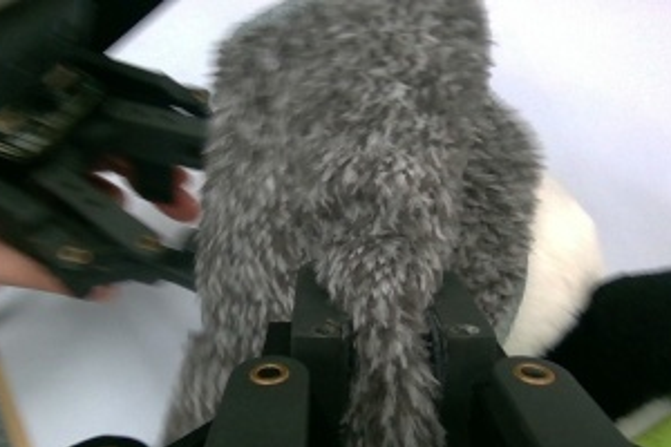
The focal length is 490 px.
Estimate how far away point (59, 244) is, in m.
0.153
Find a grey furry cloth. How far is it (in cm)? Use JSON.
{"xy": [363, 224], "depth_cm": 9.2}
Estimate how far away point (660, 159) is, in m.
0.228
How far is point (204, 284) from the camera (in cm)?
11.4
